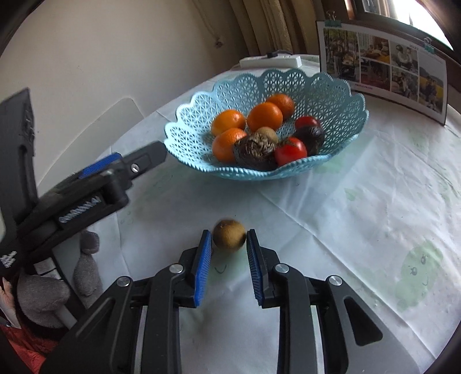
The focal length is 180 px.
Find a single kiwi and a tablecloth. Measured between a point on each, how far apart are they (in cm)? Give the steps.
Single kiwi: at (229, 239), depth ≈ 11.2 cm
Tablecloth: at (360, 207), depth ≈ 11.9 cm
Gap across the image ≈ 11.2 cm
Depth gap = 11.9 - 11.2 = 0.7 cm
Total distance = √(gap across the image² + depth gap²) = √(11.2² + 0.7²) = 11.2 cm
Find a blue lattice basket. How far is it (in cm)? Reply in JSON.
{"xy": [340, 95], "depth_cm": 15.5}
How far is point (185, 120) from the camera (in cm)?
20.8
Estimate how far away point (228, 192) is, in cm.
17.3
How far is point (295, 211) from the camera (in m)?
0.139
